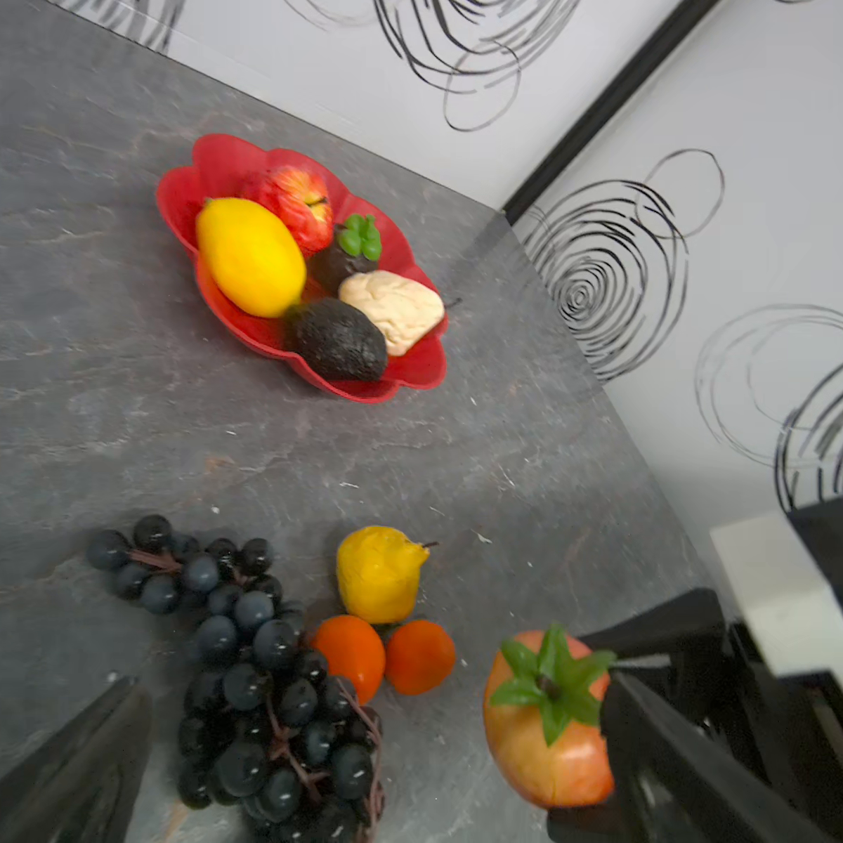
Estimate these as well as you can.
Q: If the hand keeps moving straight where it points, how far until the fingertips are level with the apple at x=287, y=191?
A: 335 mm from the fingertips.
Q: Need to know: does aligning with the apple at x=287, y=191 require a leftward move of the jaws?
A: yes
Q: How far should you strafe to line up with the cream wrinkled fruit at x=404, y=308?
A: 26 mm right, roughly.
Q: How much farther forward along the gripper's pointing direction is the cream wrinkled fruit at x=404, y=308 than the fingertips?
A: Something like 324 mm.
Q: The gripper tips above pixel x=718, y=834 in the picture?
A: Yes.
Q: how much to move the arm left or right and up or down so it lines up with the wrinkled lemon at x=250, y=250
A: Move the gripper 85 mm left and 45 mm up.
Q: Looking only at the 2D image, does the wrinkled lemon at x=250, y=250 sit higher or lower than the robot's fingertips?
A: In the 2D image, the wrinkled lemon at x=250, y=250 appears higher than the robot's fingertips.
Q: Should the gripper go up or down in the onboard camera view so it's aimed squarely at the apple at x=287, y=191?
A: Up in the wrist-cam view.
